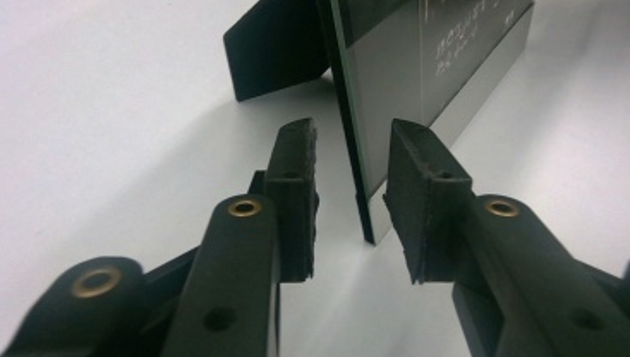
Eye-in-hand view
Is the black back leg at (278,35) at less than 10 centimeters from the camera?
No.

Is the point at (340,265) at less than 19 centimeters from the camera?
Yes.

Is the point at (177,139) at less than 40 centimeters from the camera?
Yes.

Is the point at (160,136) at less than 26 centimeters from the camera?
Yes.

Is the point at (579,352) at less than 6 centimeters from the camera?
Yes.

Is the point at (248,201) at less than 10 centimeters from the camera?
Yes.

